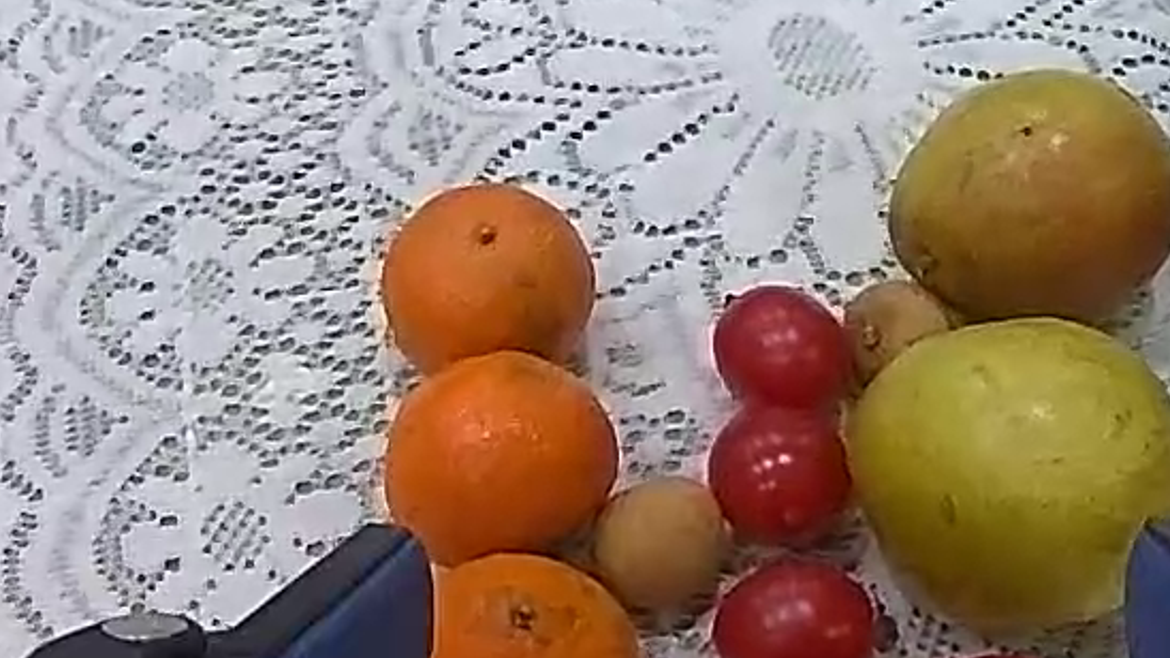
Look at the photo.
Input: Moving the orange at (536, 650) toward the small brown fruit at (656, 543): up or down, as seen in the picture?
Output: up
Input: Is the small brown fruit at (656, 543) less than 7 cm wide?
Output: yes
